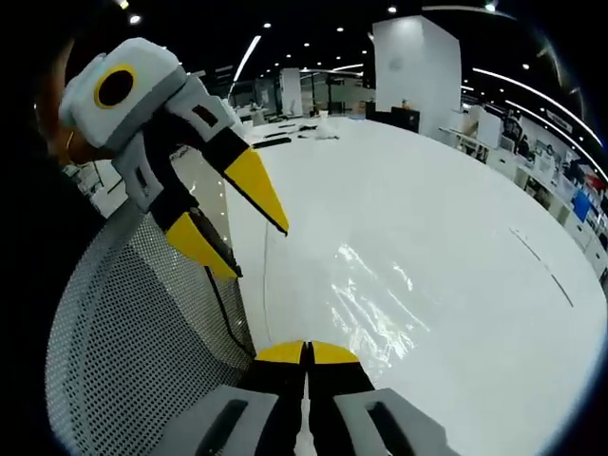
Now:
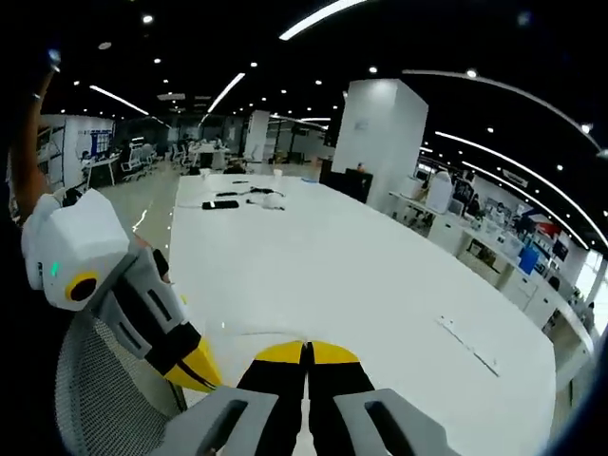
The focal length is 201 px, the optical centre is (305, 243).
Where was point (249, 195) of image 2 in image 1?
[299, 132]
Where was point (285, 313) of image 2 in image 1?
[361, 214]
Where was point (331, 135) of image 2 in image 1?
[368, 77]
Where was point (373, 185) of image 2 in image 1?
[422, 122]
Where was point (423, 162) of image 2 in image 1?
[466, 102]
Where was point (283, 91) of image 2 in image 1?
[306, 44]
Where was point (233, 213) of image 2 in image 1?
[285, 147]
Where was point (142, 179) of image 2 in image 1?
[186, 155]
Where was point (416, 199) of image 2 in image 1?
[467, 134]
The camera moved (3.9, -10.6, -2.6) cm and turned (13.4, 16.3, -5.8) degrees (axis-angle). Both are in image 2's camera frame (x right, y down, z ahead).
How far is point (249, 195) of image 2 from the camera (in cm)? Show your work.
Same point in image 1: (299, 132)
Lens distortion: too large to triangulate
Depth by eye ≈ 103.9 cm
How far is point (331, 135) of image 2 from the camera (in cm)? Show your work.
Same point in image 1: (368, 77)
Lens distortion: too large to triangulate
Depth by eye ≈ 333.3 cm
